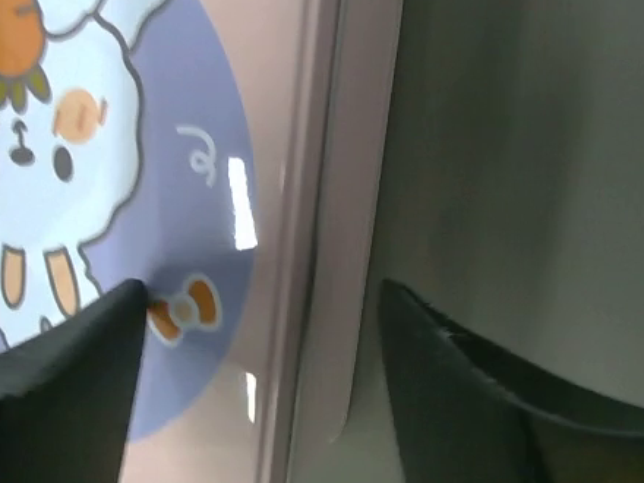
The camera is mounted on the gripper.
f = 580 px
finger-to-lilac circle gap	2.8 centimeters.
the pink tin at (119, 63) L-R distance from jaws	Left by 3.5 centimeters.
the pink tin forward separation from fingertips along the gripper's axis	3.8 centimeters.
